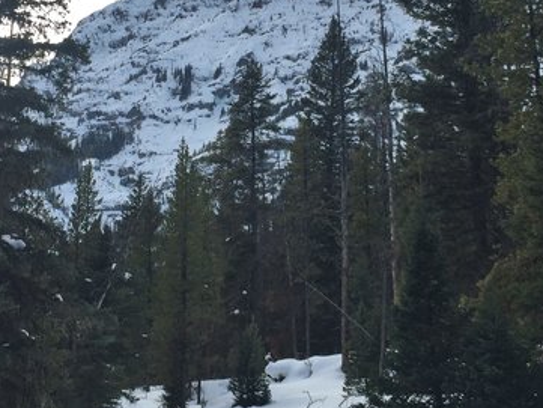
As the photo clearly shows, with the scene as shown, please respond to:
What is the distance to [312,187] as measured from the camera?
4689 cm

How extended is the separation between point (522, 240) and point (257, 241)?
31.8 metres

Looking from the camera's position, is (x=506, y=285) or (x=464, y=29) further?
(x=464, y=29)

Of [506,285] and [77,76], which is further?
[77,76]

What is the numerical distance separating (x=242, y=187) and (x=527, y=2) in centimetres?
3007

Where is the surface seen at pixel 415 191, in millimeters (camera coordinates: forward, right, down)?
(25264, 4954, -455)

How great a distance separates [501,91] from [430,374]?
26.8 feet

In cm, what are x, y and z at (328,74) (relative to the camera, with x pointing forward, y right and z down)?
(4366, 346, -782)

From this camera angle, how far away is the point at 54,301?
17219mm

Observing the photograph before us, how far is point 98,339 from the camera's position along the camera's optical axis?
26.9 metres

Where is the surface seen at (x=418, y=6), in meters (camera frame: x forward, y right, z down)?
(24.26, 5.02, -6.69)

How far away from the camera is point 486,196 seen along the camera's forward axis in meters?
23.2

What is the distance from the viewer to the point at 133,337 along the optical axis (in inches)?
1562

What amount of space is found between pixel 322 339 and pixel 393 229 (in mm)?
22595

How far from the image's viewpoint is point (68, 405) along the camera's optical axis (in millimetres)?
23330

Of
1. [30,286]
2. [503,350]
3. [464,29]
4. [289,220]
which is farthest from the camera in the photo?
[289,220]

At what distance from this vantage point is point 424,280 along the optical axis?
51.5ft

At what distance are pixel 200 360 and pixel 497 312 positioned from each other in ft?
94.9

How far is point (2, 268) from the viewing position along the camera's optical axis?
15.8 meters

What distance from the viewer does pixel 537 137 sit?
15.4m

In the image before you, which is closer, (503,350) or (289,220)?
(503,350)

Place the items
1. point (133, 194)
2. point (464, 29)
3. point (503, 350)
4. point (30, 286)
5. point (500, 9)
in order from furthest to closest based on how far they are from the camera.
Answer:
point (133, 194) > point (464, 29) > point (500, 9) > point (30, 286) > point (503, 350)

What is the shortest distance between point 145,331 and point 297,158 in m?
14.4
